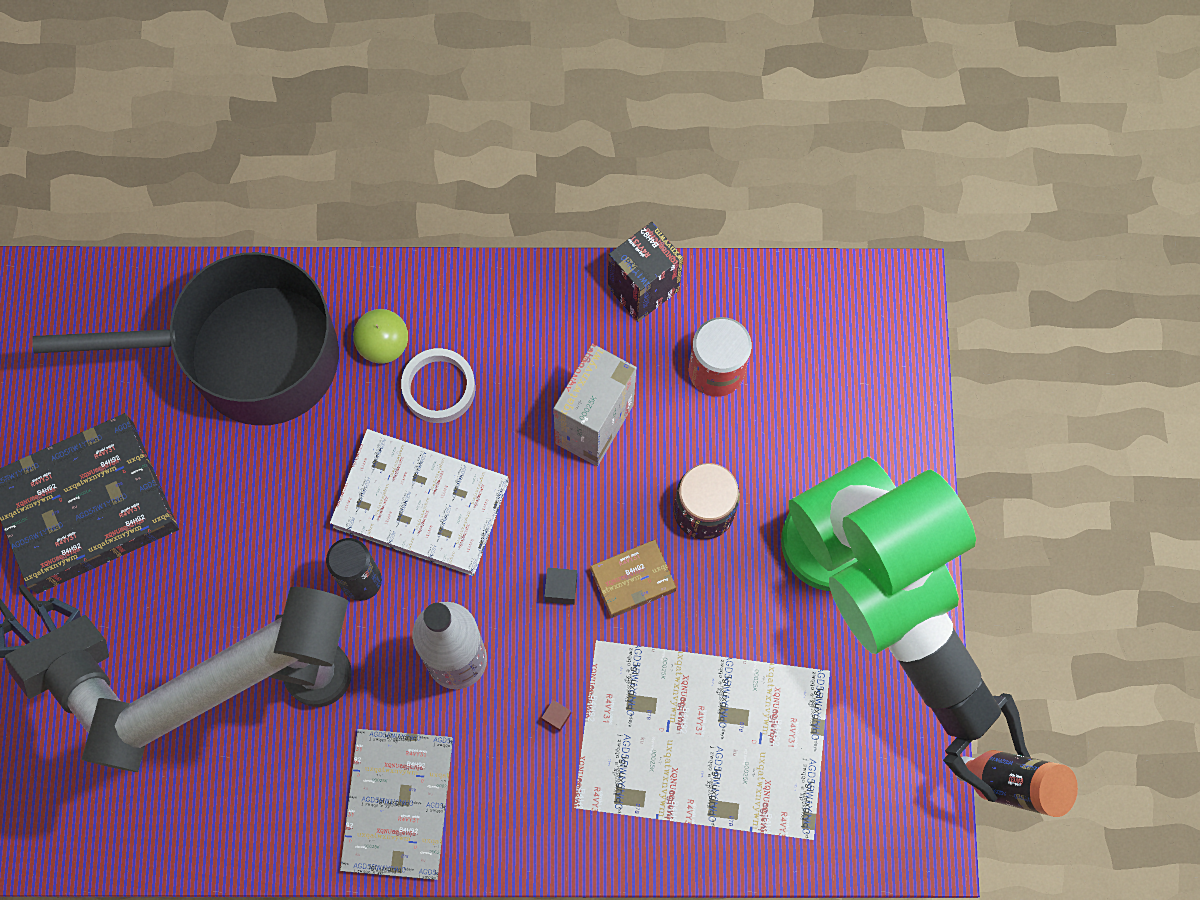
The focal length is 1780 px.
Operator: Which sits further from the lens, the box near (644, 271) or the surface at (429, 611)? Reply in plain English.
Robot: The box near (644, 271), by depth.
Operator: Range to the can near (354, 569)? Reply in plain English.
Robot: It's about 7.0 feet away.
Operator: Which one is more in the foreground, the surface at (651, 574) or the surface at (384, 241)? Reply in plain English.
Robot: The surface at (651, 574) is nearer the lens.
Operator: Which of these is closer to the viewer: the surface at (222, 637) or the surface at (147, 194)? Reply in plain English.
Robot: Pretty sure it's the surface at (222, 637).
Operator: Tell me the distance from the viewpoint to the surface at (301, 279). Reply in plain English.
Robot: About 7.5 feet from the camera.
Operator: what is distance between the surface at (392, 553) and the can near (354, 569)
Reply in plain English.
Robot: About 0.5 feet.
Operator: Could you estimate how far the surface at (392, 553) is from the camera? Reply in plain English.
Robot: It's about 7.5 feet away.
